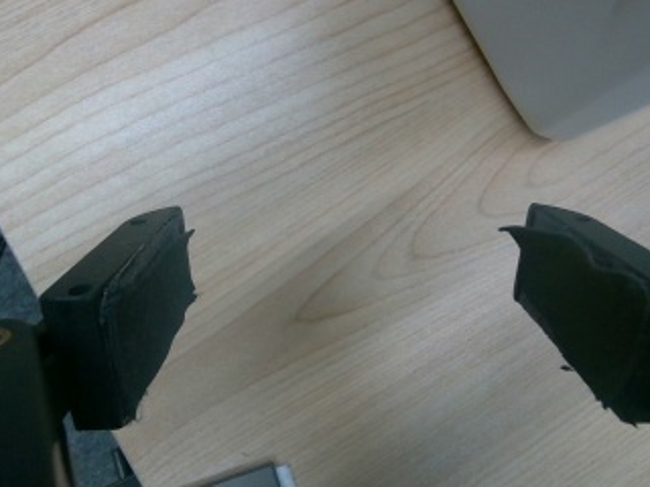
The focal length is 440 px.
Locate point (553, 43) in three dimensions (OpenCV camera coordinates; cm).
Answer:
(7.1, -6.2, 13.6)

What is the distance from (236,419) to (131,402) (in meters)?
0.078

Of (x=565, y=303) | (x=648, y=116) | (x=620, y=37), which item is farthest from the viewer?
(x=648, y=116)

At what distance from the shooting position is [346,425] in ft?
0.498

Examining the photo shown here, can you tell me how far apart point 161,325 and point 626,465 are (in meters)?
0.172

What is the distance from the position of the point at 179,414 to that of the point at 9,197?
93 mm

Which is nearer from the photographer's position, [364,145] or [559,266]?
[559,266]

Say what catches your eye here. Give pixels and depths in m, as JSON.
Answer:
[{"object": "box", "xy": [606, 61], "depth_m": 0.124}]

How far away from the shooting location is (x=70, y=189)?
15.0 cm

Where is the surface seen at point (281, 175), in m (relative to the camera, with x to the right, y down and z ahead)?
(-0.015, -0.024, 0.157)

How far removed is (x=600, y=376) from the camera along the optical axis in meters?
0.080

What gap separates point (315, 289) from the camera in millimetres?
155

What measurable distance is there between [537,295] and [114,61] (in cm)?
15.4

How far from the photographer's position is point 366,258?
15.7cm

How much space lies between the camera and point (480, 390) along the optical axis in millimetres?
157

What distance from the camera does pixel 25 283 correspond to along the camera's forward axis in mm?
726

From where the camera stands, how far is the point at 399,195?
160mm

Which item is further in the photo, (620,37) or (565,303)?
(620,37)
